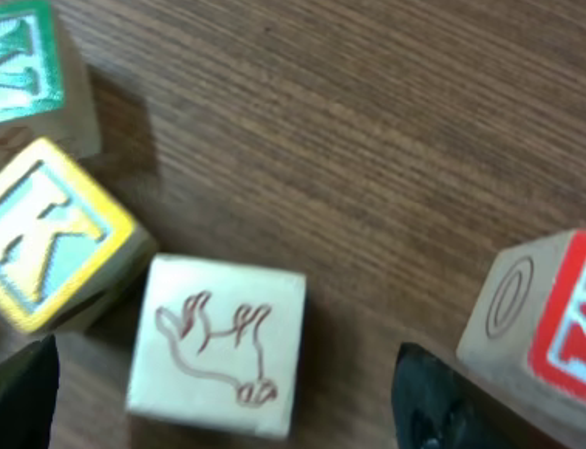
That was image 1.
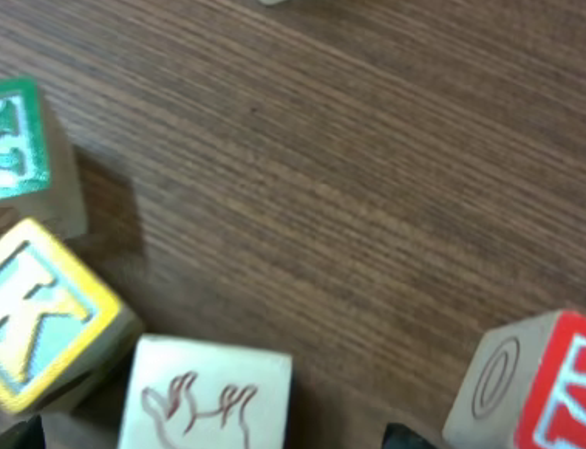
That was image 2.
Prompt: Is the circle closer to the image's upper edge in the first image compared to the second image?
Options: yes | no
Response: yes

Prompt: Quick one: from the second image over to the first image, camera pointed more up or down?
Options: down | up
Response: down

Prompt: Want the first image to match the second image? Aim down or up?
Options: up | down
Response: up

